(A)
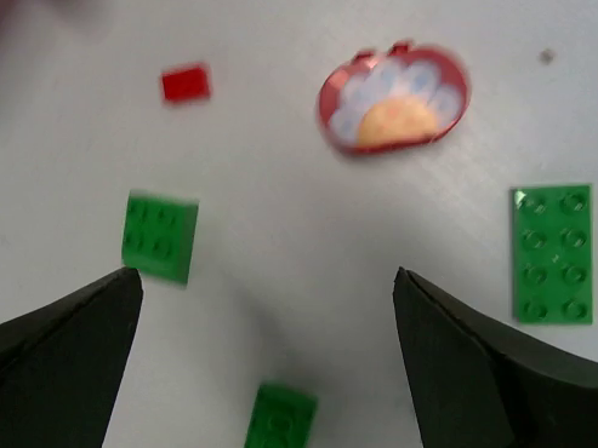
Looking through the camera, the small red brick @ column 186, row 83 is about 24.3 cm away.
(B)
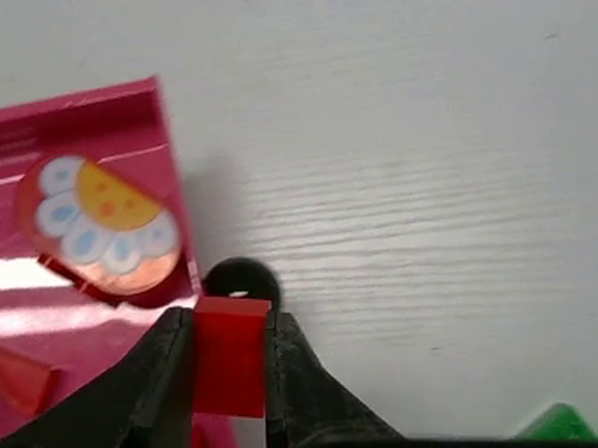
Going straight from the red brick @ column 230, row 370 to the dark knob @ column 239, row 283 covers 11.0 cm.
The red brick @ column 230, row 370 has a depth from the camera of 13.6 cm.
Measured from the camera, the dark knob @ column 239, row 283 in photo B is 24.6 cm away.
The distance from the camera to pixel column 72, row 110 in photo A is 26.6 cm.
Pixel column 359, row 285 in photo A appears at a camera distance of 24.1 cm.
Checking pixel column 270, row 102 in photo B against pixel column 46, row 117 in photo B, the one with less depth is pixel column 46, row 117 in photo B.
